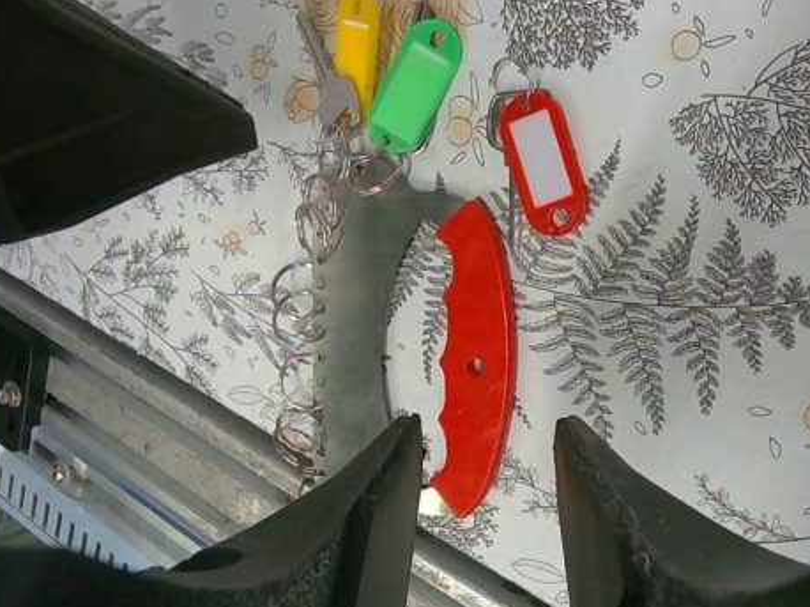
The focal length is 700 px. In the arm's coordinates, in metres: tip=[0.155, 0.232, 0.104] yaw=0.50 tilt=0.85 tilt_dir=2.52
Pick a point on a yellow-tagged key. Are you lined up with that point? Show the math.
Yellow-tagged key: pixel (358, 16)
Going straight down, the gripper lands at: (619, 365)
Offset right in the picture ≈ -0.093 m
Offset up in the picture ≈ 0.122 m
Picture right, in the arm's axes = (cos(yaw), sin(yaw)) = (cos(0.50), sin(0.50)) = (0.878, 0.479)
Picture up, in the arm's axes = (-sin(yaw), cos(yaw)) = (-0.479, 0.878)
Move = offset right × picture right + offset up × picture up = -0.093 × (0.878, 0.479) + 0.122 × (-0.479, 0.878) = (-0.140, 0.063) m
Goal = tip + move = (0.155, 0.232) + (-0.140, 0.063) = (0.015, 0.295) m
Distance to move = √((-0.140)² + 0.063²) = 0.154 m
Lined up (within 0.02 m)? 0.154 ≥ 0.02, so no
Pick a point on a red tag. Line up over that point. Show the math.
Red tag: pixel (534, 128)
Going straight down, the gripper lands at: (619, 365)
Offset right in the picture ≈ -0.030 m
Offset up in the picture ≈ 0.079 m
Picture right, in the arm's axes = (cos(yaw), sin(yaw)) = (cos(0.50), sin(0.50)) = (0.878, 0.479)
Picture up, in the arm's axes = (-sin(yaw), cos(yaw)) = (-0.479, 0.878)
Move = offset right × picture right + offset up × picture up = -0.030 × (0.878, 0.479) + 0.079 × (-0.479, 0.878) = (-0.064, 0.055) m
Goal = tip + move = (0.155, 0.232) + (-0.064, 0.055) = (0.091, 0.287) m
Distance to move = √((-0.064)² + 0.055²) = 0.084 m
Lined up already (within 0.02 m)? 0.084 ≥ 0.02, so no
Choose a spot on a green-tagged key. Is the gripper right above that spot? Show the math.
Green-tagged key: pixel (425, 66)
Going straight down, the gripper lands at: (619, 365)
Offset right in the picture ≈ -0.070 m
Offset up in the picture ≈ 0.103 m
Picture right, in the arm's axes = (cos(yaw), sin(yaw)) = (cos(0.50), sin(0.50)) = (0.878, 0.479)
Picture up, in the arm's axes = (-sin(yaw), cos(yaw)) = (-0.479, 0.878)
Move = offset right × picture right + offset up × picture up = -0.070 × (0.878, 0.479) + 0.103 × (-0.479, 0.878) = (-0.111, 0.057) m
Goal = tip + move = (0.155, 0.232) + (-0.111, 0.057) = (0.044, 0.289) m
Distance to move = √((-0.111)² + 0.057²) = 0.125 m
Lined up (within 0.02 m)? 0.125 ≥ 0.02, so no
